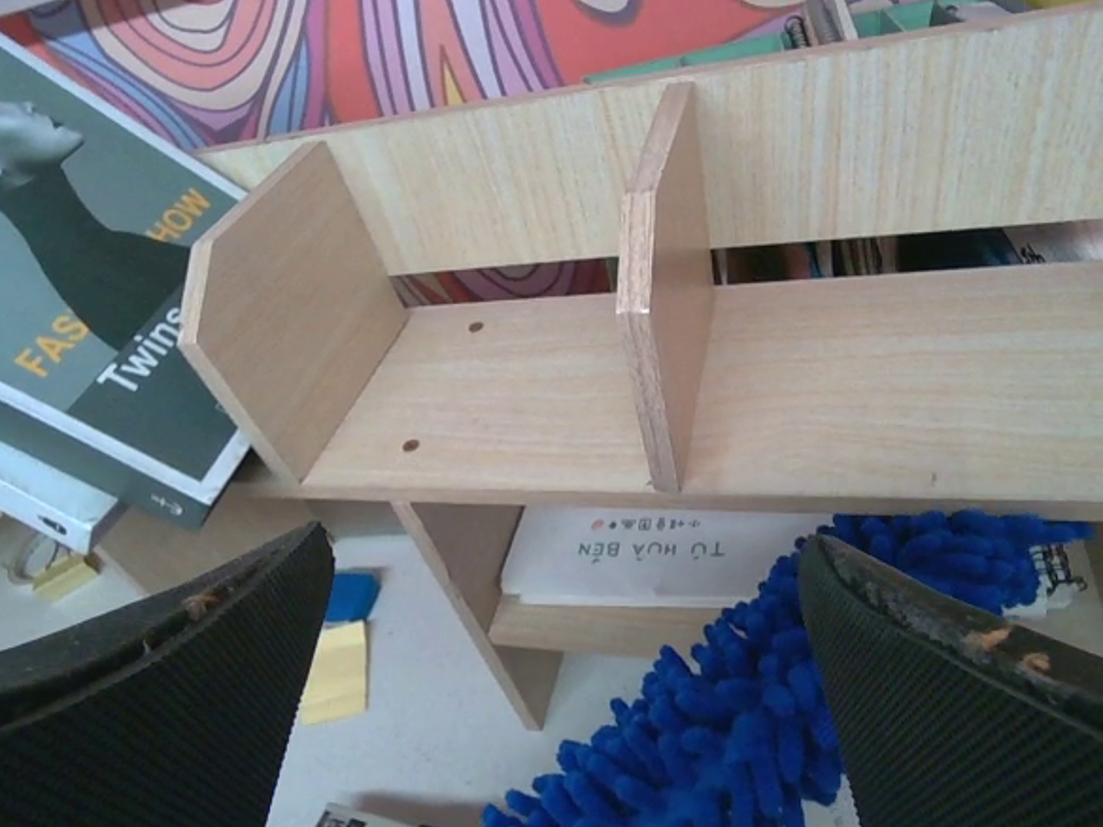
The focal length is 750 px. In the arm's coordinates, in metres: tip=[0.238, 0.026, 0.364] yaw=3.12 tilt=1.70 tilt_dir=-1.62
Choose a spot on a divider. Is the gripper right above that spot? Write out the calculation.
Divider: at (663, 295)
Where the gripper would land: (650, 777)
Offset right in the picture ≈ 0.027 m
Offset up in the picture ≈ 0.135 m
Picture right, in the arm's axes = (cos(yaw), sin(yaw)) = (cos(3.12), sin(3.12)) = (-1.000, 0.022)
Picture up, in the arm's axes = (-sin(yaw), cos(yaw)) = (-0.022, -1.000)
Move = offset right * picture right + offset up * picture up = 0.027 * (-1.000, 0.022) + 0.135 * (-0.022, -1.000) = (-0.030, -0.134) m
New position = tip + move = (0.238, 0.026) + (-0.030, -0.134) = (0.208, -0.108) m
Length of the move = sqrt((-0.030)^2 + (-0.134)^2) = 0.137 m
Lined up (within 0.02 m)? 0.137 >= 0.02, so no
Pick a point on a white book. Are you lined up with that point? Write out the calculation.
White book: at (21, 488)
Where the gripper would land: (650, 777)
Offset right in the picture ≈ -0.264 m
Offset up in the picture ≈ 0.132 m
Picture right, in the arm's axes = (cos(yaw), sin(yaw)) = (cos(3.12), sin(3.12)) = (-1.000, 0.022)
Picture up, in the arm's axes = (-sin(yaw), cos(yaw)) = (-0.022, -1.000)
Move = offset right * picture right + offset up * picture up = -0.264 * (-1.000, 0.022) + 0.132 * (-0.022, -1.000) = (0.261, -0.138) m
New position = tip + move = (0.238, 0.026) + (0.261, -0.138) = (0.499, -0.112) m
Length of the move = sqrt(0.261^2 + (-0.138)^2) = 0.295 m
Lined up (within 0.02 m)? 0.295 >= 0.02, so no
